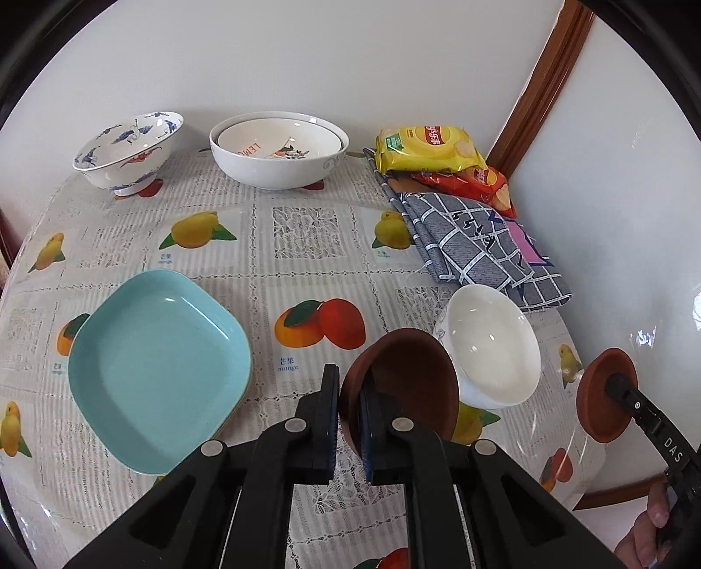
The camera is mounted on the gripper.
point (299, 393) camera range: 0.21 m
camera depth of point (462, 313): 0.25 m
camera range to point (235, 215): 0.28 m
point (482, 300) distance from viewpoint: 0.25 m
